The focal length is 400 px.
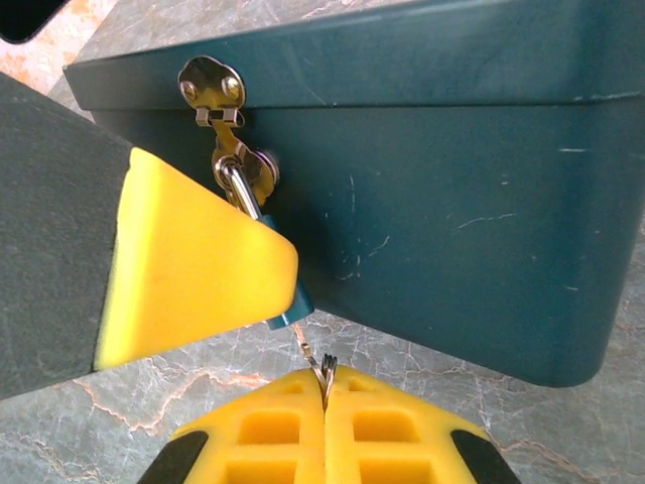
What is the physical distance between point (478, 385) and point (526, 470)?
3.1cm

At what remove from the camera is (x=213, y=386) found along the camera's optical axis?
213 mm

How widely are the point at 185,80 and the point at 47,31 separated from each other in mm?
648

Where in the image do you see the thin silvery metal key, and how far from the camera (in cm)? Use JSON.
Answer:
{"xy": [329, 381], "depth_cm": 8.2}

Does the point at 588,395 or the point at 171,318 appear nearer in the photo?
the point at 171,318

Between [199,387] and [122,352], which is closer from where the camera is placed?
[122,352]

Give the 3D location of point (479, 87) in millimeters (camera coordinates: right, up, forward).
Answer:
(22, 22, 56)

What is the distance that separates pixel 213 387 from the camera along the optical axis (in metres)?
0.21

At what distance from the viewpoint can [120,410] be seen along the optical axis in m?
0.24

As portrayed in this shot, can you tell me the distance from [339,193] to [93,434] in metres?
0.25

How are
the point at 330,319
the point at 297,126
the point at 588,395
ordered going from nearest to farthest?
the point at 297,126
the point at 588,395
the point at 330,319

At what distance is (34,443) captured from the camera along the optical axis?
0.847 ft

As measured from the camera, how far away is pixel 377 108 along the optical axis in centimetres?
6.8

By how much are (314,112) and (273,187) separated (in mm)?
22

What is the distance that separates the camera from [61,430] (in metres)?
0.25

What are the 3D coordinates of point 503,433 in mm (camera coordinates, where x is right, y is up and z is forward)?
(66, -73, 146)

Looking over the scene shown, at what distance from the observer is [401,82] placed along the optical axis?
0.06 m

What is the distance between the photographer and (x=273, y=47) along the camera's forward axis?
7.6 centimetres
